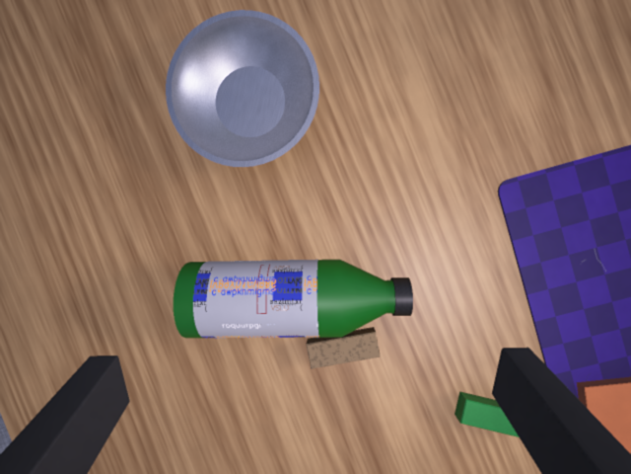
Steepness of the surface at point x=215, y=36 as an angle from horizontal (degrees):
55
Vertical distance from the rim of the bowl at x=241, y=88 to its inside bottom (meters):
0.03
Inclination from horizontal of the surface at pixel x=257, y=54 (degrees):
37
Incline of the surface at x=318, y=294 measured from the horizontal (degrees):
14
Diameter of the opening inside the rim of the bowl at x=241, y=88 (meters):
0.11
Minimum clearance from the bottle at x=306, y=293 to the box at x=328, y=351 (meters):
0.01
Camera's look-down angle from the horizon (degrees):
87
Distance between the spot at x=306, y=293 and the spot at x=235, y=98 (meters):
0.18
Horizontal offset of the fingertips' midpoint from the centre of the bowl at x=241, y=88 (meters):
0.16
